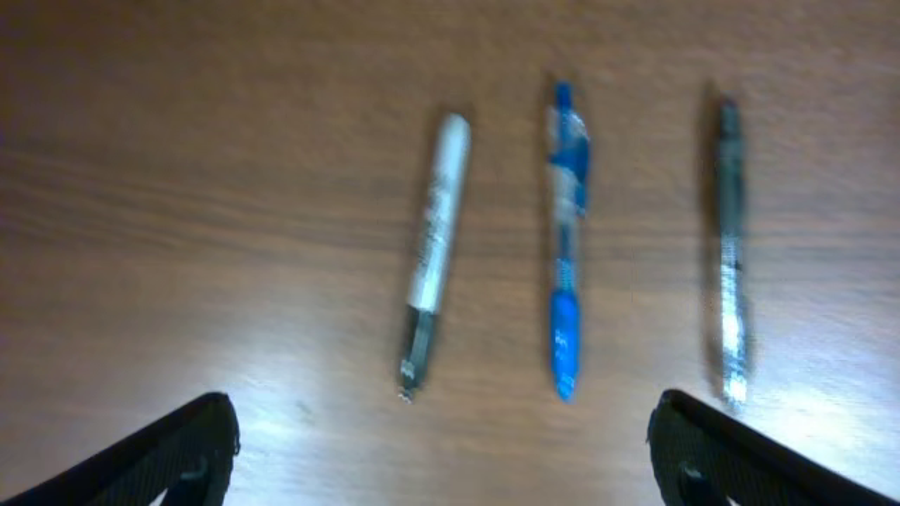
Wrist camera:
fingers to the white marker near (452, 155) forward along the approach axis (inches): 4.8
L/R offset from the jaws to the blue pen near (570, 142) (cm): 4.9 right
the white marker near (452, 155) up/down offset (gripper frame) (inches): 1.0 up
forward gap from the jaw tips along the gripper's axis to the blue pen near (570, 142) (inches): 4.6
